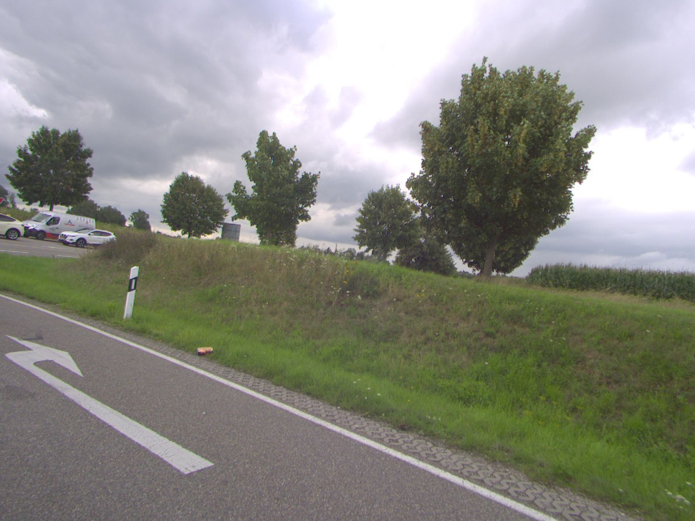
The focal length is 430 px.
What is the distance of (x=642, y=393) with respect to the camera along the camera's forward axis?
5.35 m

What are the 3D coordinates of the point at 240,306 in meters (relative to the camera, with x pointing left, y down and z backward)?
(2.59, 1.08, -10.49)

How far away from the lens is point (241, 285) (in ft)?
37.8

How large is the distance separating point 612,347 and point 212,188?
207 feet

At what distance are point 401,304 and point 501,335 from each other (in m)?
2.28

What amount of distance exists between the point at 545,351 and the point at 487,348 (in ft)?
2.88

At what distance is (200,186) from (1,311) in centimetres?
5733

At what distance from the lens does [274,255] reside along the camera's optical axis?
506 inches

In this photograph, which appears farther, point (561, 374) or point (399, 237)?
point (399, 237)

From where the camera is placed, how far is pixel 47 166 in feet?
150

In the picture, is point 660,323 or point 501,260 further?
point 501,260

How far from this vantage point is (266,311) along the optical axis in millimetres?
9973

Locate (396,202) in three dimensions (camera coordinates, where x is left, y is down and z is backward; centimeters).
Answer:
(-501, -566, -4370)

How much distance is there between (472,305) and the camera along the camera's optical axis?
815 centimetres

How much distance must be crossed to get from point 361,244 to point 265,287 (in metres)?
33.8

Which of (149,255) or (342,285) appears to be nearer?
(342,285)

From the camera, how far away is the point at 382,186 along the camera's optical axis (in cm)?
4389

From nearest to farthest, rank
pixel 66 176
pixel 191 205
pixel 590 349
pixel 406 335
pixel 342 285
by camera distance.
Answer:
pixel 590 349
pixel 406 335
pixel 342 285
pixel 66 176
pixel 191 205

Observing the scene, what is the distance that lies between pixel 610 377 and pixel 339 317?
5013 mm

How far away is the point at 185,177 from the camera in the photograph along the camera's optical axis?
62310mm

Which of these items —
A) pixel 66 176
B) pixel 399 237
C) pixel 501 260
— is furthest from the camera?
pixel 66 176

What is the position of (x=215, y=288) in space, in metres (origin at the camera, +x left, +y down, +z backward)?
(3.51, 0.71, -11.55)

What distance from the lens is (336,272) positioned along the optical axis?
34.8 feet
